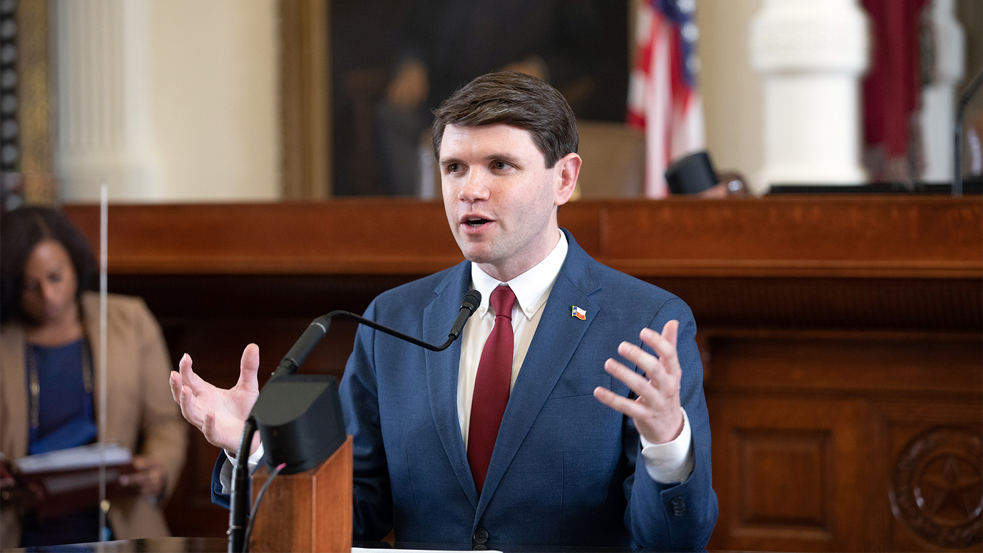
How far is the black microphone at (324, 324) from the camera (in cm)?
259.9
